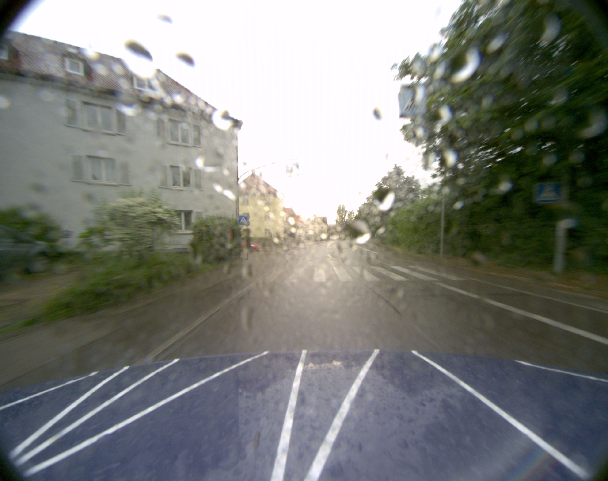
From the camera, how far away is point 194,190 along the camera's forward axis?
13.6 m

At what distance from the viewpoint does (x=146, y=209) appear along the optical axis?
614cm

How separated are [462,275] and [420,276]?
1666 mm

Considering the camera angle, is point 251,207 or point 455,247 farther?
point 251,207

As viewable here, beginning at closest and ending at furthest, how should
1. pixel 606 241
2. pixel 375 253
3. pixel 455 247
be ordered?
pixel 606 241
pixel 455 247
pixel 375 253

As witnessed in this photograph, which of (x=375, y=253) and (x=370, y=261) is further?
(x=375, y=253)

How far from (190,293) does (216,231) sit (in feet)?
15.8

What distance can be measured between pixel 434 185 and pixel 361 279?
18.5 m

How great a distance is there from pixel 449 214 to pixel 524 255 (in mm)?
5395

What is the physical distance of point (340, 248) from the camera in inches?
1131

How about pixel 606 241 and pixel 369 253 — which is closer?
pixel 606 241

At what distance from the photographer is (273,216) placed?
39245mm

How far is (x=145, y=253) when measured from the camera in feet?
20.0

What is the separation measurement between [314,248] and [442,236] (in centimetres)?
1946

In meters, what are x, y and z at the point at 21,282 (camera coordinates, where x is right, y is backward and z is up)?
(-8.08, -6.09, -1.13)

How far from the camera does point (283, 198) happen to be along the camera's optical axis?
39607 mm

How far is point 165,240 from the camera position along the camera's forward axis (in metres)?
6.68

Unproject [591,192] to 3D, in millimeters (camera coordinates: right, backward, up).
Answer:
(8456, -6307, 1471)

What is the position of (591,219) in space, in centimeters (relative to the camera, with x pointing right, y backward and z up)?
(778, -580, 64)

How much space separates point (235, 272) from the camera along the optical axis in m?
10.3

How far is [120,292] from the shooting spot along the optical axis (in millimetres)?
4937

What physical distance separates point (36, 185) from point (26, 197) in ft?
2.44

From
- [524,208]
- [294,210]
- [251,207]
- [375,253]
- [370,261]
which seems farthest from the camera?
[294,210]
